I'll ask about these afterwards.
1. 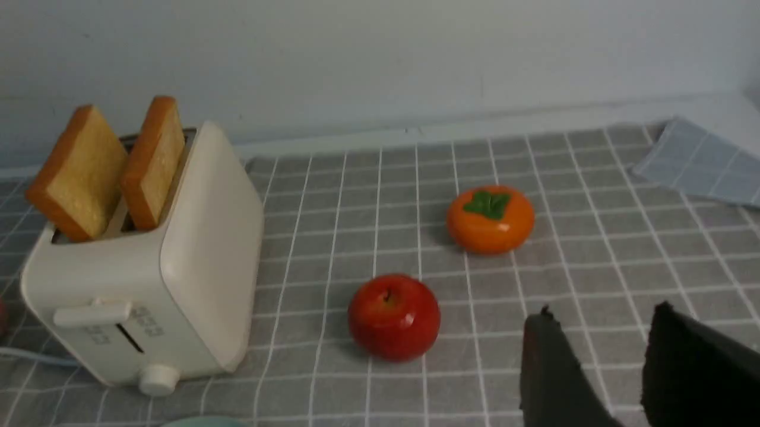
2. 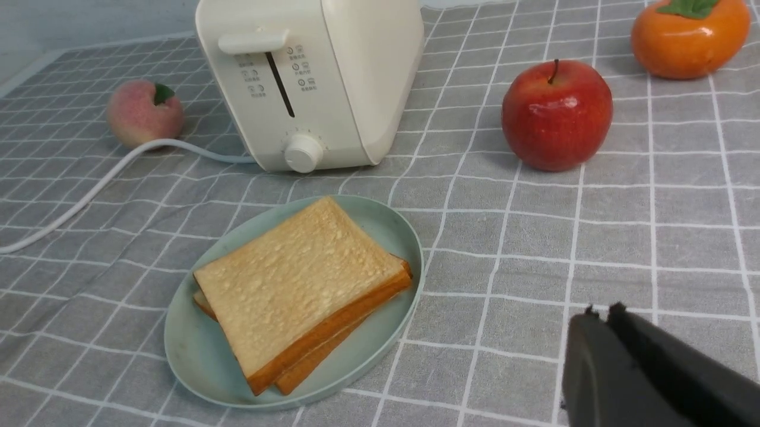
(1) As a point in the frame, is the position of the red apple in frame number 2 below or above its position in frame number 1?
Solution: above
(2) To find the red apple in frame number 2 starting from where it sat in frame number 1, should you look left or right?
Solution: right
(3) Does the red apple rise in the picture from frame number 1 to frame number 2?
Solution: yes
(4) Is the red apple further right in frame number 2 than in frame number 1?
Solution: yes
